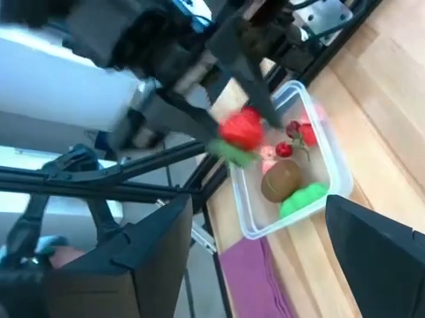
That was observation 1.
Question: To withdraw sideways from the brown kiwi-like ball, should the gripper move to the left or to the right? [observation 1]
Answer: left

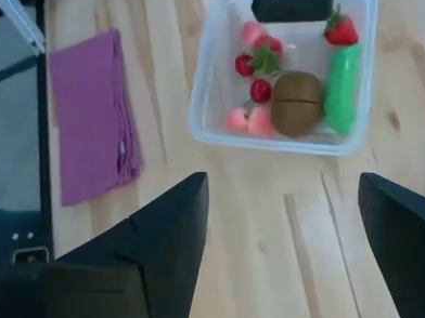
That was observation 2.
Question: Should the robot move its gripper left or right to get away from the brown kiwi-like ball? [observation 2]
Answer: left

